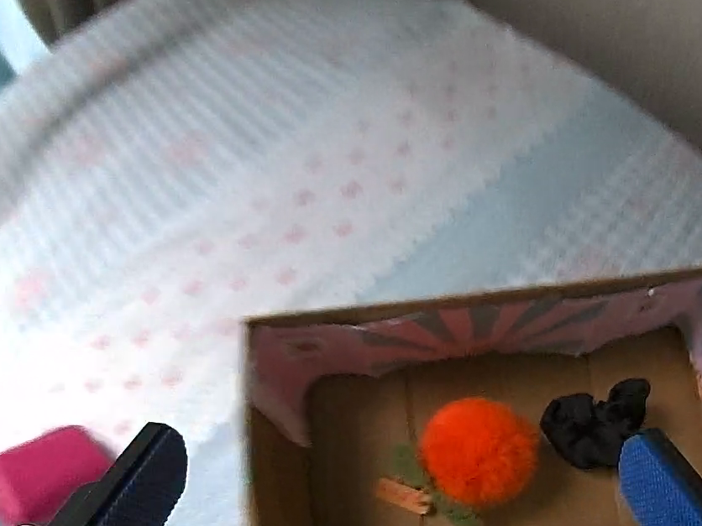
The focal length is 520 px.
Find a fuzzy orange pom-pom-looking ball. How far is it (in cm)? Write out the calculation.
Location: (477, 449)
Edge pixels: (447, 496), (509, 408)
Apparent size = sqrt((509 - 447)^2 + (496 - 408)^2) = 108 px
Actual size ≈ 6.6 cm
Distance from the camera = focal length * actual size / apparent size = 520 * 6.6 / 108 = 31.8 cm
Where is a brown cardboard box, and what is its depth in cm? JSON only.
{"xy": [342, 388], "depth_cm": 36.4}
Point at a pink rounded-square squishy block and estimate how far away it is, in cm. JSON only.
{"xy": [28, 479], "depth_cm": 26.7}
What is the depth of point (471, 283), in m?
0.403
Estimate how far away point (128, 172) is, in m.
0.455
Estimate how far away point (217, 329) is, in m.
0.392
